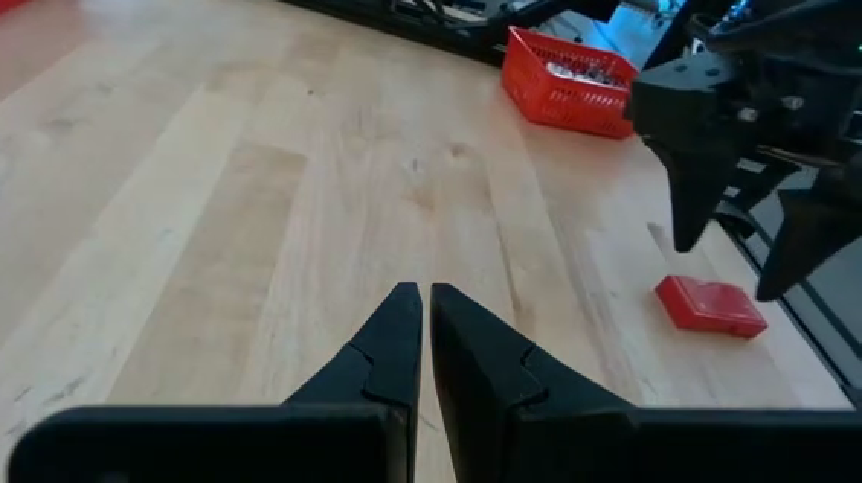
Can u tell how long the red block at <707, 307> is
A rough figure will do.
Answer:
7cm
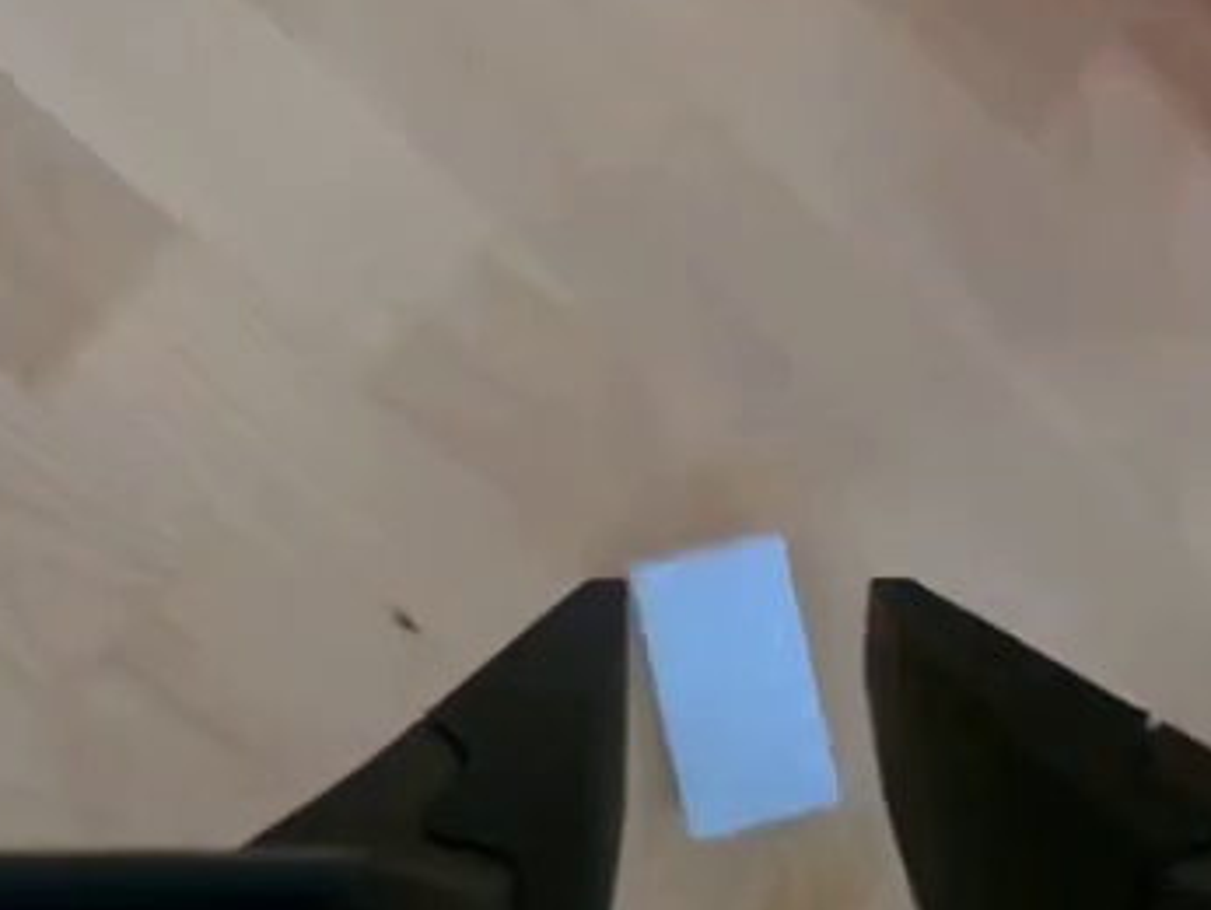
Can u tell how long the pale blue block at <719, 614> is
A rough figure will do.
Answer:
6cm
